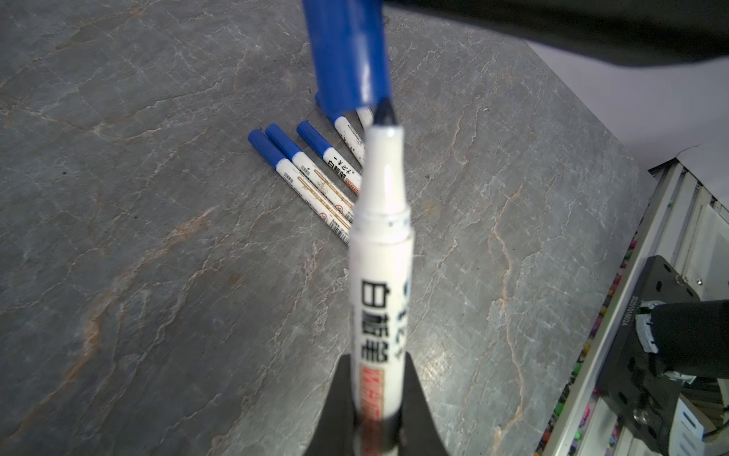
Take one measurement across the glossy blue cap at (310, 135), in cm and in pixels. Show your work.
Actual size: about 3.3 cm
Opposite edges: (299, 124), (325, 150)
Size in the image = sqrt((325 - 299)^2 + (150 - 124)^2) = 37 px
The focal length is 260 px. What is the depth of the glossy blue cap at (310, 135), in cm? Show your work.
Depth = focal length * actual size / size in the image = 260 * 3.3 / 37 = 23.2 cm
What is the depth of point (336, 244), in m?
0.215
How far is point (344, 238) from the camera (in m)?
0.208
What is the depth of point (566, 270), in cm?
27.4
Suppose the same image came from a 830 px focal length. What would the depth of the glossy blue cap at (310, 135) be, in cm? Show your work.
Depth = focal length * actual size / size in the image = 830 * 3.3 / 37 = 74.0 cm
